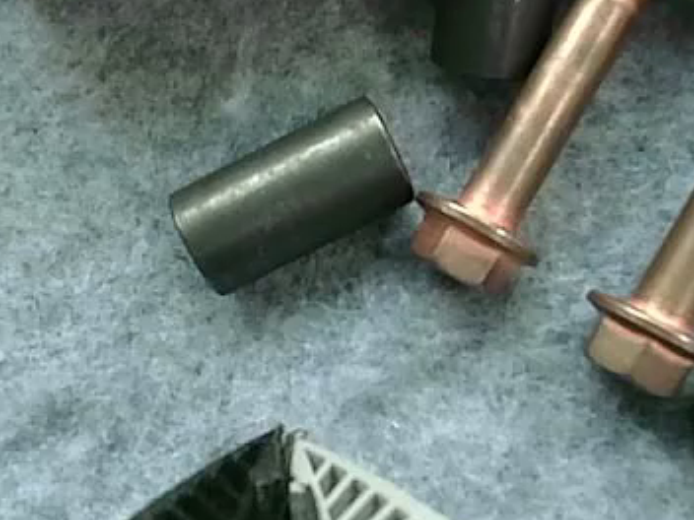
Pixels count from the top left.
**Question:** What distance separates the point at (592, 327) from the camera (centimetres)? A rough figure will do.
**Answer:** 14

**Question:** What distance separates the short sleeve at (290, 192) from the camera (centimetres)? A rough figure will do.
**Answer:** 13

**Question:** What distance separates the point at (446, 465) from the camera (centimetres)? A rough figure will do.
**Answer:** 14

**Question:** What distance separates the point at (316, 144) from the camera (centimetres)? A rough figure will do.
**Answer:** 13

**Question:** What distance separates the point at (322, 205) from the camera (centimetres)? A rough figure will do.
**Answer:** 13

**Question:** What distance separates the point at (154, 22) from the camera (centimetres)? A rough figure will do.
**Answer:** 16

